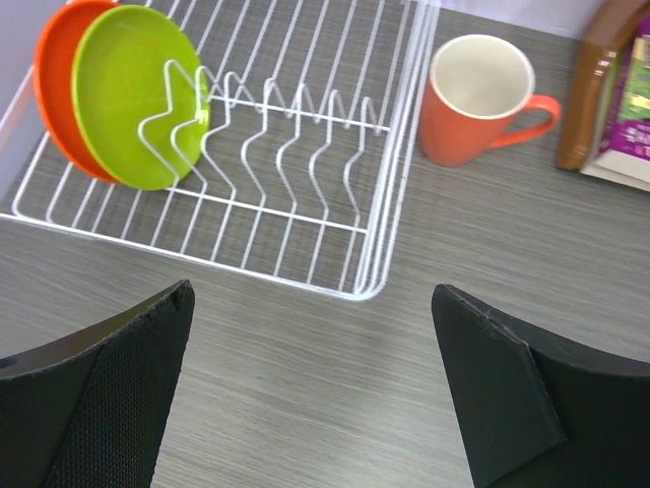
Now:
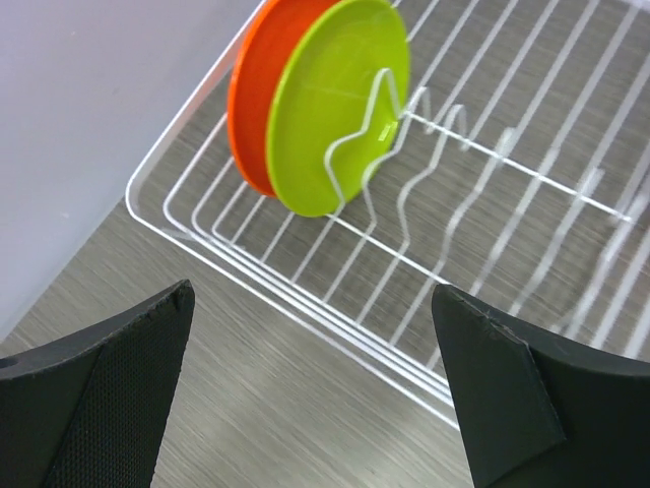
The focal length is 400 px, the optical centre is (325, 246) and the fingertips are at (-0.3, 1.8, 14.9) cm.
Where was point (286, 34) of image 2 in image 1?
[71, 39]
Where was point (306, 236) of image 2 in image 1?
[157, 213]
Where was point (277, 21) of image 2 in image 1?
[60, 34]
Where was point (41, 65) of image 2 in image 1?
out of view
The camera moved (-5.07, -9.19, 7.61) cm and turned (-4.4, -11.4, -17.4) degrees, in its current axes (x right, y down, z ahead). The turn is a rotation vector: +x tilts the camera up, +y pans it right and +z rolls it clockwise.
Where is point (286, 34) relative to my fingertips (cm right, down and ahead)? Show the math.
In image 1: (71, 39)
Lens distortion: small
With the camera's turn undone = (71, 39) rotated by (4.4, 11.4, 17.4) degrees = (233, -35)
Parallax in y = -35 - 34 = -69 px
Pixels from centre = -35 - 246 = -281 px
Depth = (focal length · move down - pixels from centre · move ahead) / parallax = (400 · (-9.19) - (-281) · 7.61) / (-69) = (-3676 - (-2138.41)) / (-69) = -1537.59 / (-69) = 22.3 cm
Right of the camera = (x - centre x) · depth / focal length = (286 - 325) · 22.3 / 400 = -2.2 cm
Down from the camera = (y - centre y) · depth / focal length = (34 - 246) · 22.3 / 400 = -11.8 cm
From the fingertips = (right, down, depth) - fingertips = (-2.2, -11.8, 22.3) - (-0.3, 1.8, 14.9) = (-1.9, -13.6, 7.4) cm
Between the fingers? no
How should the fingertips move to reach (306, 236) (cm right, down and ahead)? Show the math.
In image 1: (157, 213)
Lens distortion: small
With the camera's turn undone = (157, 213) rotated by (4.4, 11.4, 17.4) degrees = (263, 150)
Parallax in y = 150 - 236 = -86 px
Pixels from centre = 150 - 246 = -96 px
Depth = (focal length · move down - pixels from centre · move ahead) / parallax = (400 · (-9.19) - (-96) · 7.61) / (-86) = (-3676 - (-730.56)) / (-86) = -2945.44 / (-86) = 34.2 cm
Right of the camera = (x - centre x) · depth / focal length = (306 - 325) · 34.2 / 400 = -1.6 cm
Down from the camera = (y - centre y) · depth / focal length = (236 - 246) · 34.2 / 400 = -0.9 cm
From the fingertips = (right, down, depth) - fingertips = (-1.6, -0.9, 34.2) - (-0.3, 1.8, 14.9) = (-1.3, -2.7, 19.3) cm
Between the fingers? no
